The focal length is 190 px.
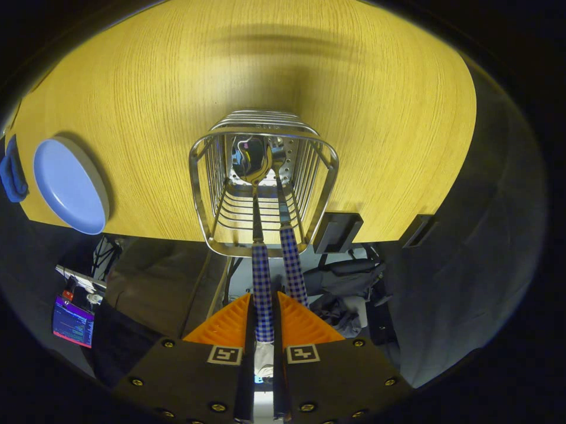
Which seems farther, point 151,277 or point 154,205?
point 151,277

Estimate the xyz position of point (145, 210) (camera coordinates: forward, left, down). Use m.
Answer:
(0.236, 0.204, -0.005)

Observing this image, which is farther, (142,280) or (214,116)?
(142,280)

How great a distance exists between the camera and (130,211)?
234mm

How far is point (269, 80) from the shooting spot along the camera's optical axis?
14.2cm

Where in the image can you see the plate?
(68, 185)

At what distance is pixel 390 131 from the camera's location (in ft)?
0.592

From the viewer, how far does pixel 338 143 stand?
193mm

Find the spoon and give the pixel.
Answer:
(262, 282)

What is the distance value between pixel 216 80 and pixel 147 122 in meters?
0.093

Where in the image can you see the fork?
(291, 259)

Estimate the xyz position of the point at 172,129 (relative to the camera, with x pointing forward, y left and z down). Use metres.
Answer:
(0.166, 0.116, -0.105)

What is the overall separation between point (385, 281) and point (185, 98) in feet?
4.087

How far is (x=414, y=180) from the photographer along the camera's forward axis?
22.9 cm

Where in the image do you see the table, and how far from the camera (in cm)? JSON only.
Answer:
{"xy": [385, 118], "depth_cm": 16.9}

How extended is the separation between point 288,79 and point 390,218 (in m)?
0.261

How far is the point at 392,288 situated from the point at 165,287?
1085 millimetres

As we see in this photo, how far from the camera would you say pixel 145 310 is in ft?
0.870

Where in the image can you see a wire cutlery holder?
(214,176)

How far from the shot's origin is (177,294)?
339 millimetres

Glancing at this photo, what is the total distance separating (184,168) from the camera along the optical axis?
202 mm
